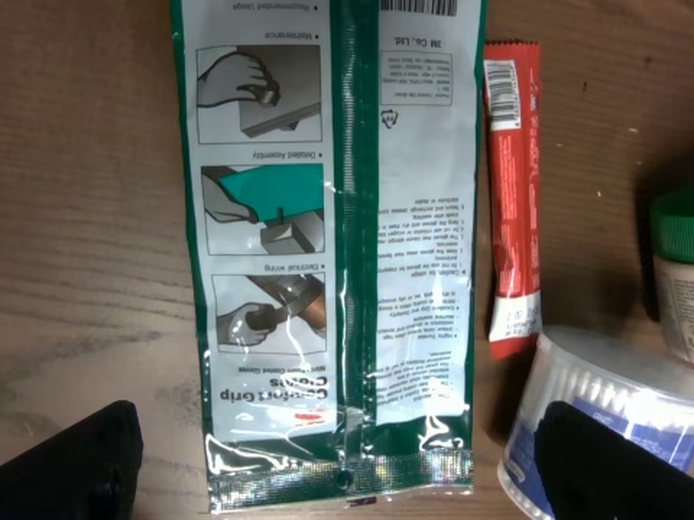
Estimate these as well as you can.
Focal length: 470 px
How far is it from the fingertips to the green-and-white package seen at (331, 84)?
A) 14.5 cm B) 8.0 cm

A) 14.5 cm

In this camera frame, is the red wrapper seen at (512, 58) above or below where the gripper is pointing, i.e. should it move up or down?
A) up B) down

A) up

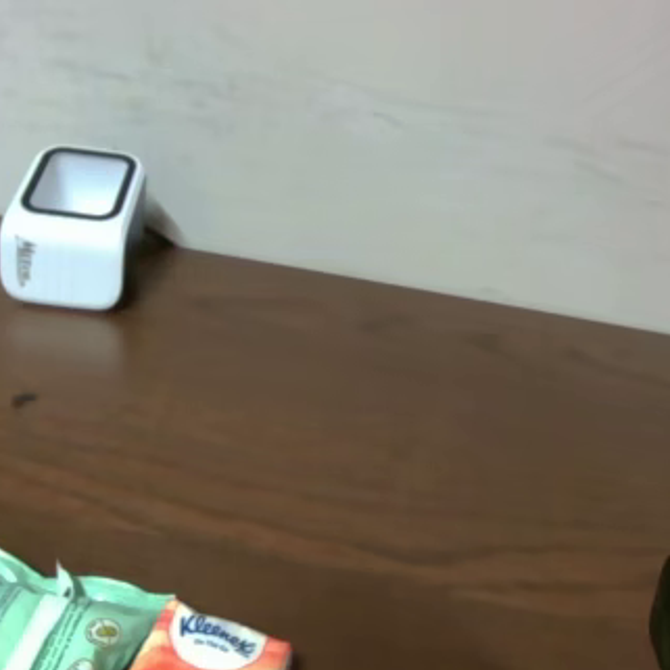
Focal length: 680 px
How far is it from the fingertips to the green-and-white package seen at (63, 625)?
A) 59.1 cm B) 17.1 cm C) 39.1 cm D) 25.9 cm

B) 17.1 cm

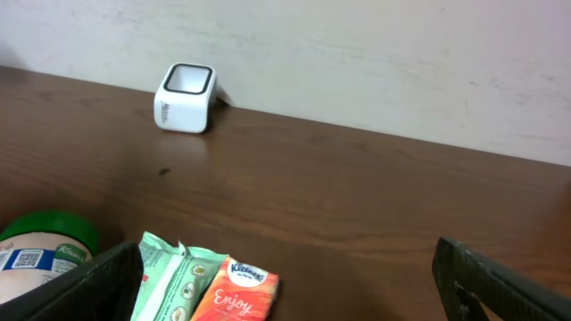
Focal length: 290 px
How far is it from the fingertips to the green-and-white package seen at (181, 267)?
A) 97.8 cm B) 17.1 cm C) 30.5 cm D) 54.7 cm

B) 17.1 cm

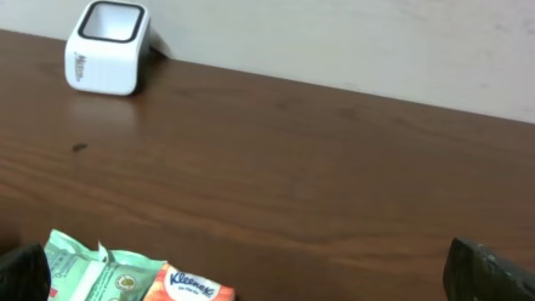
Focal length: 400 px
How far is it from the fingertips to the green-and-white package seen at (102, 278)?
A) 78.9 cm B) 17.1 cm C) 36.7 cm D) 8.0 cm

B) 17.1 cm

